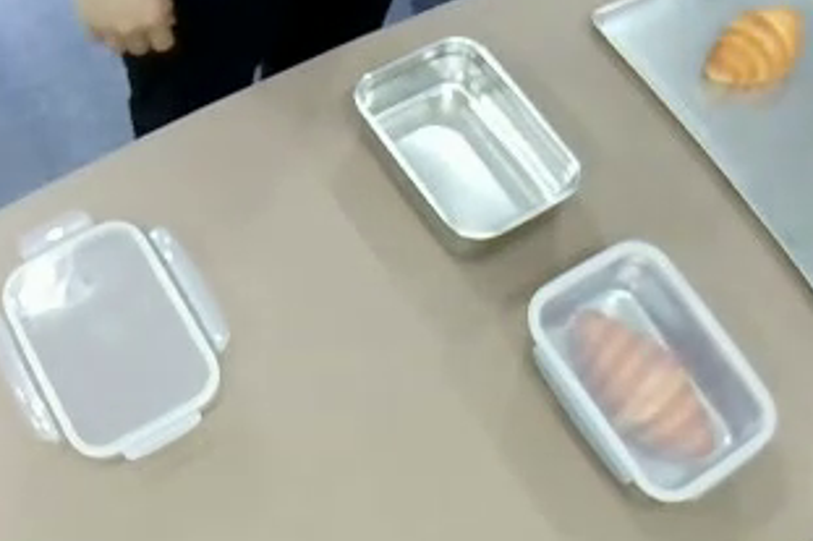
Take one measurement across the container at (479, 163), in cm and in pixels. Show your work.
True span ≈ 18.0 cm
Edges: (400, 58), (526, 222)
Apparent span = sqrt((526 - 400)^2 + (222 - 58)^2) = 207 px
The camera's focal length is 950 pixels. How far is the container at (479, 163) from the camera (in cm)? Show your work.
Distance from the camera = focal length * true span / apparent span = 950 * 18.0 / 207 = 82.6 cm
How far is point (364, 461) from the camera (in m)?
0.714
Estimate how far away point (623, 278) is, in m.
0.743
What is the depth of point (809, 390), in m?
0.745
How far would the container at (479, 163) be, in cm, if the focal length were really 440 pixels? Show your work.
Distance from the camera = focal length * true span / apparent span = 440 * 18.0 / 207 = 38.3 cm
